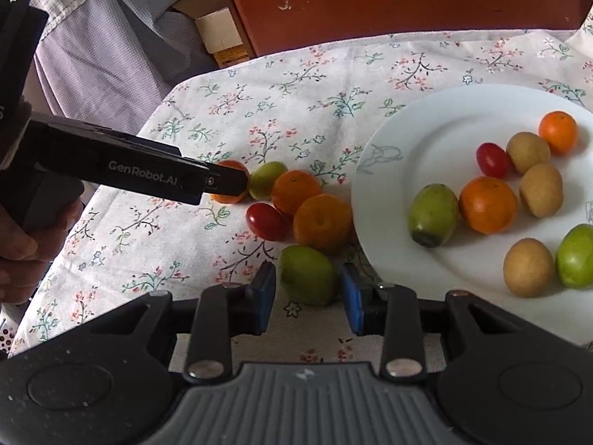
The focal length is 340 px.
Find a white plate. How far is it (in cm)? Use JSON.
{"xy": [430, 141], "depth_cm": 21.8}
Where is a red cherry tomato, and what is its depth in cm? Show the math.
Position in the image: (267, 223)
Edges: (248, 207), (284, 237)
Size in the image = sqrt((284 - 248)**2 + (237 - 207)**2) = 47 px
Real size ~ 2.9 cm
Depth = focal length * real size / size in the image = 340 * 2.9 / 47 = 21.0 cm
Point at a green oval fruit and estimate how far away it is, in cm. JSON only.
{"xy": [433, 221], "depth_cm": 15.3}
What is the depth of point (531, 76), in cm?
23.5
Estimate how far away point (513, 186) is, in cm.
17.3
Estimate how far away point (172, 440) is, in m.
0.037
